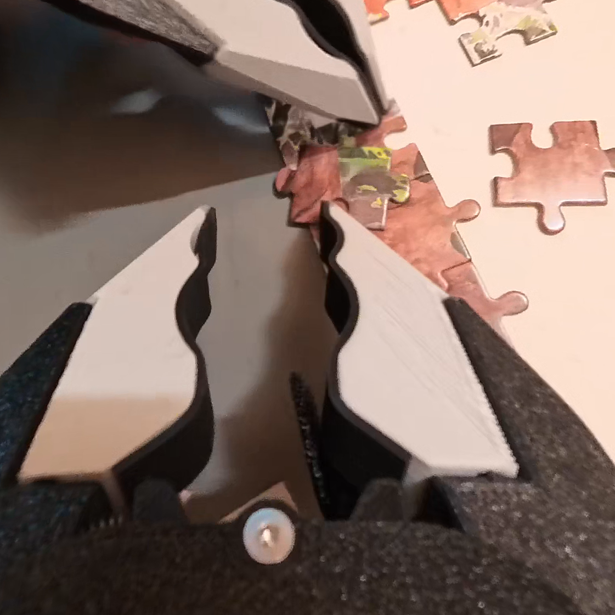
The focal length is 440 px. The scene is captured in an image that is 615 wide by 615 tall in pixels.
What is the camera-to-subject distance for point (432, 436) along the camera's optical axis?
0.234 ft

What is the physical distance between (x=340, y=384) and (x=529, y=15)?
0.166m

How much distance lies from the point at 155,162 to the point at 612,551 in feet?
0.565

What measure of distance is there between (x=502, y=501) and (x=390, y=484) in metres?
0.015

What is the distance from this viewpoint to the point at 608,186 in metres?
0.150

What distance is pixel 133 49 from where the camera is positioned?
177 mm

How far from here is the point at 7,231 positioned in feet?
0.570

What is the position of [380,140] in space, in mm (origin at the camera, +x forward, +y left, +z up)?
(161, -27, 64)

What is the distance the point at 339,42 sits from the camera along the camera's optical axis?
0.424 ft

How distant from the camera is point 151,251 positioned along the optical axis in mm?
105

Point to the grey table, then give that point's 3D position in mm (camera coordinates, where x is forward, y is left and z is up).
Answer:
(102, 182), at (172, 86, 52)

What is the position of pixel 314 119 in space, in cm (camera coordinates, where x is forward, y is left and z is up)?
(16.4, -0.2, 7.4)

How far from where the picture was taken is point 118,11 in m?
0.091

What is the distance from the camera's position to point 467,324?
0.090 metres
